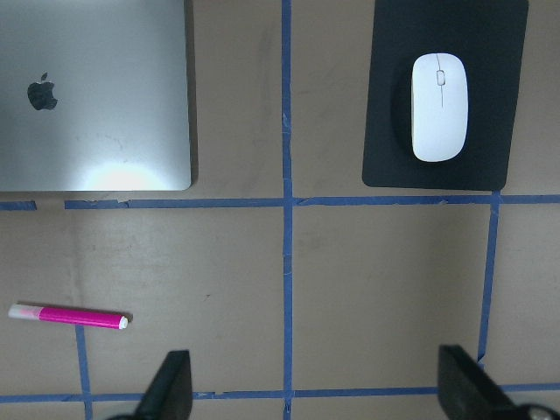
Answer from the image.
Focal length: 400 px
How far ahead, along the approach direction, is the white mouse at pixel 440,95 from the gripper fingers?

About 270 millimeters.

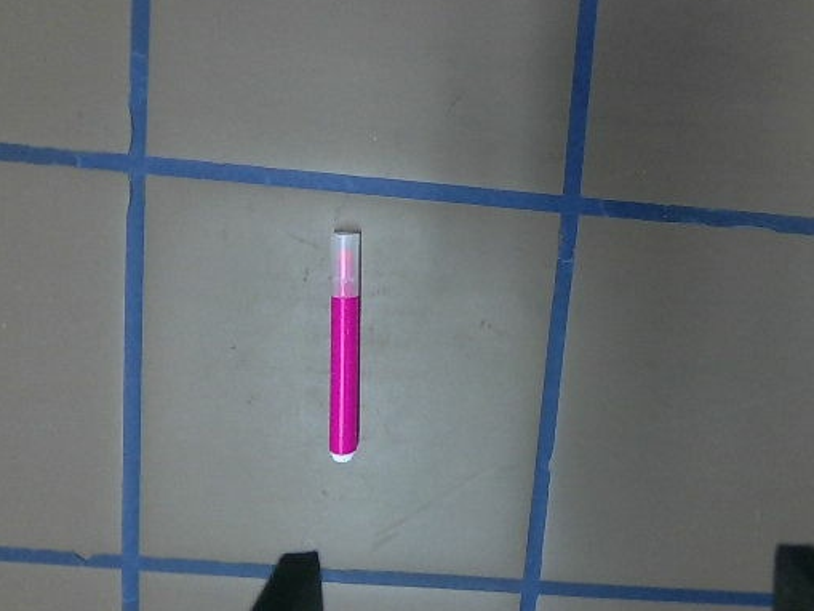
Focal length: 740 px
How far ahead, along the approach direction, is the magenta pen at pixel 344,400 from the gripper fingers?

About 247 millimeters.

